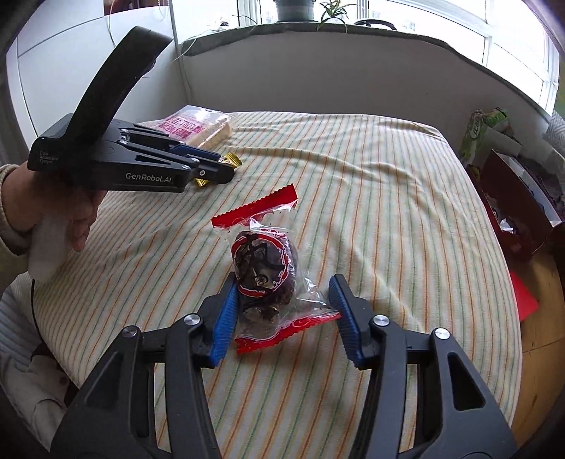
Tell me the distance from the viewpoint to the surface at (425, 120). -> I'd say 0.556 m.
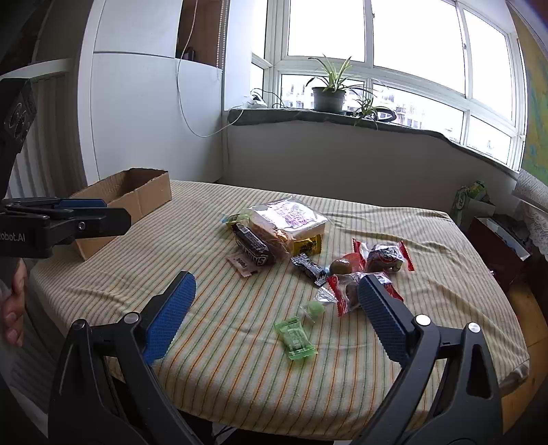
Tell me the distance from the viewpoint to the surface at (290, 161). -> I'd say 0.847 m.
